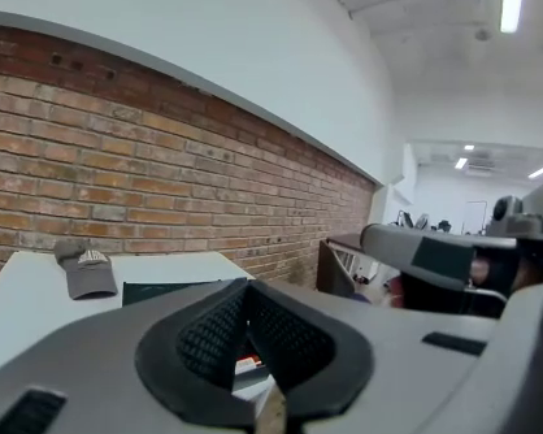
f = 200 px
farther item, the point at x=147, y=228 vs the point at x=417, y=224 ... the point at x=417, y=224
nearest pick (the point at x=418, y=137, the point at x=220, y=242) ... the point at x=220, y=242
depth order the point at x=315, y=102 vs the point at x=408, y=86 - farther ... the point at x=408, y=86
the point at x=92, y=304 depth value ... 35 cm
